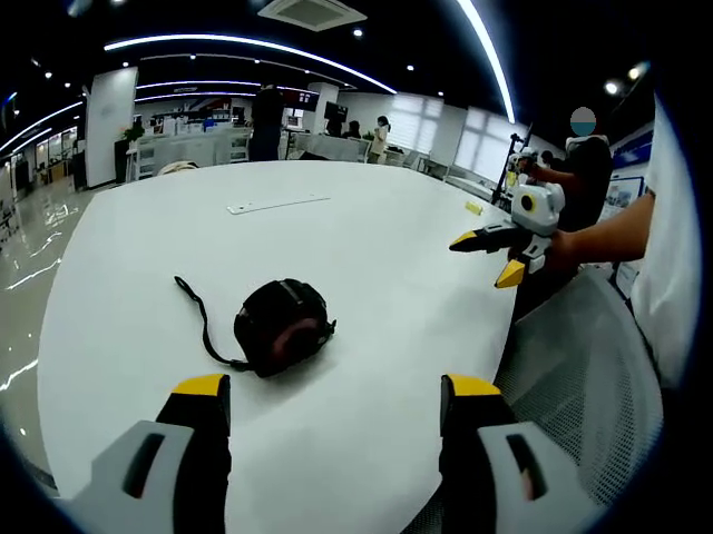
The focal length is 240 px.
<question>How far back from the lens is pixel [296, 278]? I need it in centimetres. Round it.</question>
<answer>34</answer>
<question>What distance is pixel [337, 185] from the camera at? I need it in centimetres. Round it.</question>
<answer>84</answer>
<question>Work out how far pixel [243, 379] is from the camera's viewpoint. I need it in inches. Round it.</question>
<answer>8</answer>
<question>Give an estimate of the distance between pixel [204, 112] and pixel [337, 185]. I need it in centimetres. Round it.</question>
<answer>595</answer>
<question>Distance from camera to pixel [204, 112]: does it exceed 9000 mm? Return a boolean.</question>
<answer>false</answer>
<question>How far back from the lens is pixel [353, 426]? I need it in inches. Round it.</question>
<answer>7</answer>
